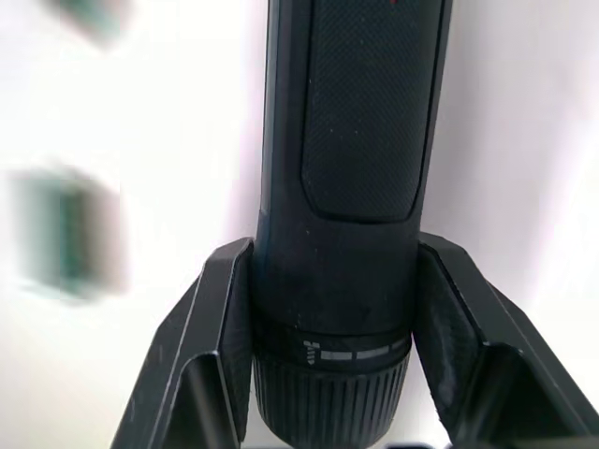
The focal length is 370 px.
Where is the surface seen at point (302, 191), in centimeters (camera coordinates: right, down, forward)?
(0.1, -0.6, 7.1)

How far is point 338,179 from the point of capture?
0.07 metres

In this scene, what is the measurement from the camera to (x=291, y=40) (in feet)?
0.22

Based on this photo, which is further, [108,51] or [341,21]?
[108,51]

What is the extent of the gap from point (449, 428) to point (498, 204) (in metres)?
0.07

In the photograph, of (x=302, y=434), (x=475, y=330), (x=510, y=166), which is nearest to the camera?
(x=475, y=330)

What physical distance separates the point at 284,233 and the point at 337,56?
3.4 cm

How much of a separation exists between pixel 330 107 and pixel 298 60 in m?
0.01

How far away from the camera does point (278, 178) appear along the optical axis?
0.07 m

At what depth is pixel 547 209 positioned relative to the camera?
11.5cm

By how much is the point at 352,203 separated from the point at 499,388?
0.04 m

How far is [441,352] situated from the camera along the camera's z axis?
72 millimetres

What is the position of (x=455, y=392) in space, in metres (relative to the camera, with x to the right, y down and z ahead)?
(0.028, 0.030, 0.066)

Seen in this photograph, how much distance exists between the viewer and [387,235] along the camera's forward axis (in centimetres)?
7.2

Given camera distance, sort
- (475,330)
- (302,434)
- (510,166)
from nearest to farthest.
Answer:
1. (475,330)
2. (302,434)
3. (510,166)

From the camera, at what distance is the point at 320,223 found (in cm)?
7.1

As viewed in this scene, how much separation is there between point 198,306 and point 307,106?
41mm

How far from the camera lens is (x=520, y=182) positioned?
116 millimetres

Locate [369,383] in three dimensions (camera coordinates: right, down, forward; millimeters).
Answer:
(15, 34, 79)

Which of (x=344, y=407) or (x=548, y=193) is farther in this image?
(x=548, y=193)

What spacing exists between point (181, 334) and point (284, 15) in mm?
60

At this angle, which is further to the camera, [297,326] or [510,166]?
[510,166]

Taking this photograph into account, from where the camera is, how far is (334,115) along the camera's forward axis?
6.6cm
